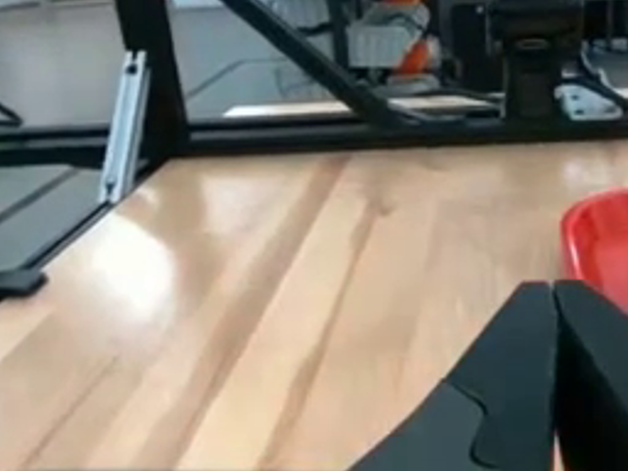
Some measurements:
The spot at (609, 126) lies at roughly 0.71m from the camera.
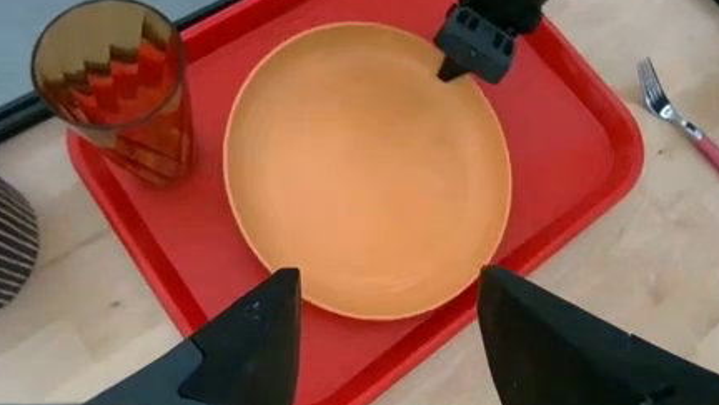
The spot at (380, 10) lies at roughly 0.54m from the camera.
